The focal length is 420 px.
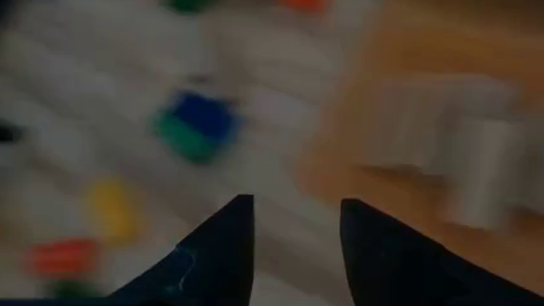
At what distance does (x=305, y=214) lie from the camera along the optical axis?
0.340m

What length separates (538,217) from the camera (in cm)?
27.7

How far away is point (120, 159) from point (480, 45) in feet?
1.154

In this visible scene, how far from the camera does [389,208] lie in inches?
12.45

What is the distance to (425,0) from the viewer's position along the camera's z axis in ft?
1.079

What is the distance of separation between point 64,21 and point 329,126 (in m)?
0.410

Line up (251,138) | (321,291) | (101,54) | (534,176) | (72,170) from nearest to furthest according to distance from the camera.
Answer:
(534,176) < (321,291) < (251,138) < (72,170) < (101,54)

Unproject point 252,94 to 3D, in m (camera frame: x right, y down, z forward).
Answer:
(-0.018, -0.056, 0.394)

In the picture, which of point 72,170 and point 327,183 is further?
point 72,170

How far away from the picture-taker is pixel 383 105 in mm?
325

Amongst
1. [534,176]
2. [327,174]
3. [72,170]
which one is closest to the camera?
[534,176]

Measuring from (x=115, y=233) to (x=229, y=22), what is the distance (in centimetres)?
23.9

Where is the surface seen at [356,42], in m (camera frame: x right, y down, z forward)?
(0.075, -0.098, 0.368)

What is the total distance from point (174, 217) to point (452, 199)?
0.783 ft

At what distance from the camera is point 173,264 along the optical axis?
0.224 feet

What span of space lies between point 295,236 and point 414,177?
10.3 cm

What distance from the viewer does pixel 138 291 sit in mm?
60

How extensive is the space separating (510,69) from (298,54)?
0.570ft

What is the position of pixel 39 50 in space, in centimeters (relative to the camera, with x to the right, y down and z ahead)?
(-31.5, -13.9, 54.8)

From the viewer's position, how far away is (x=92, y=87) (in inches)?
19.03

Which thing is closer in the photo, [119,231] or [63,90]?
[119,231]

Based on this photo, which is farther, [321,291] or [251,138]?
[251,138]

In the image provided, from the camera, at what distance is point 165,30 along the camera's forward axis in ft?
1.524
